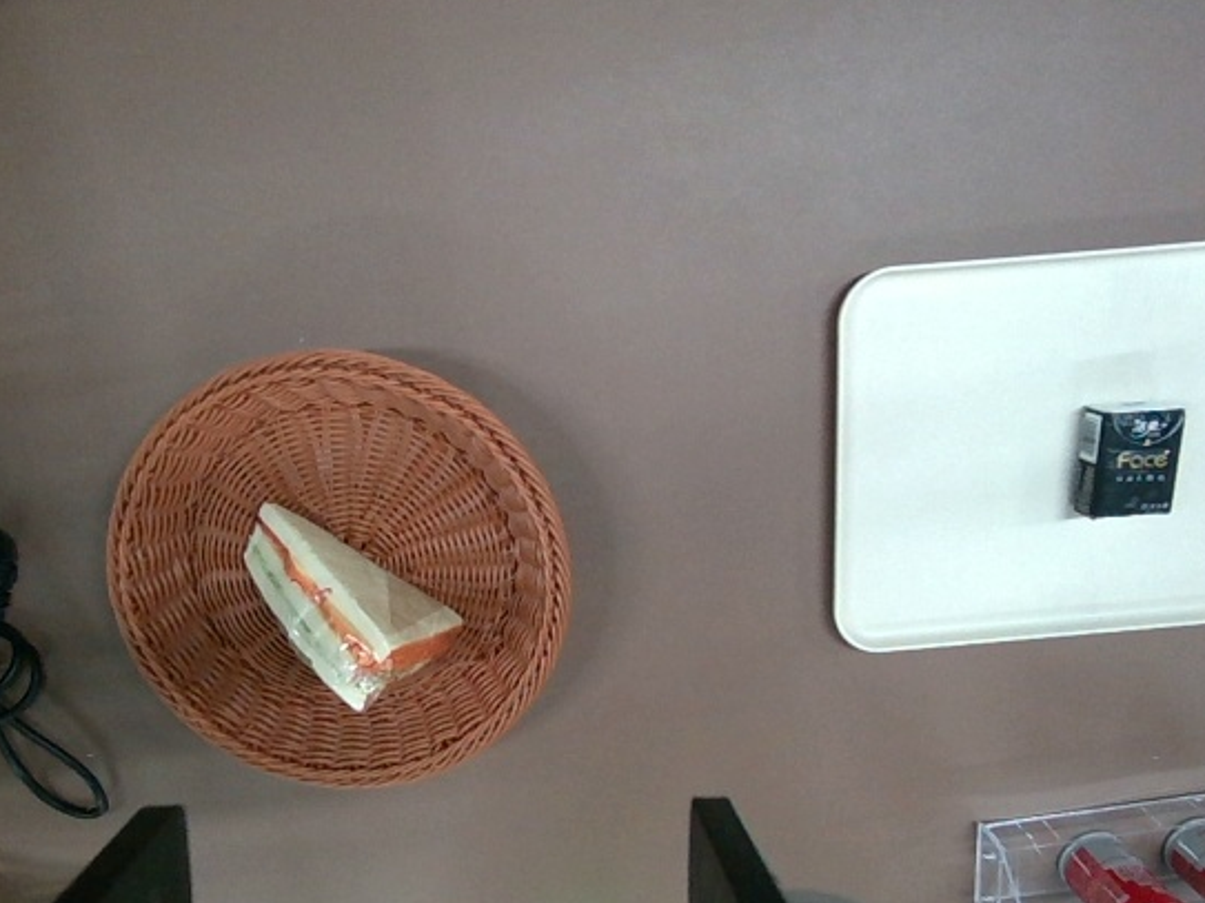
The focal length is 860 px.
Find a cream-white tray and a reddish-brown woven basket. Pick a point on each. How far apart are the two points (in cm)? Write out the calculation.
Cream-white tray: pixel (968, 475), depth: about 58.7 cm
Reddish-brown woven basket: pixel (203, 451), depth: about 54.6 cm
Gap in the image plane: about 50.7 cm
Depth gap = 58.7 - 54.6 = 4.1 cm
Total distance = sqrt(gap in the image plane^2 + depth gap^2) = sqrt(50.7^2 + 4.1^2) = 50.9 cm
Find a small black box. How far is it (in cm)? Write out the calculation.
Location: (1128, 460)
Edge pixels: (1125, 516), (1128, 410)
Apparent size = sqrt((1128 - 1125)^2 + (516 - 410)^2) = 106 px
Physical size: about 7.1 cm
Distance from the camera = focal length * physical size / apparent size = 860 * 7.1 / 106 = 57.6 cm
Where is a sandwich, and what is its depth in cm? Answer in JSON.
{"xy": [349, 604], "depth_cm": 50.0}
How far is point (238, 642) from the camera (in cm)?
59.9
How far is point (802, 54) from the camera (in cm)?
51.2
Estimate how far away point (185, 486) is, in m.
0.556
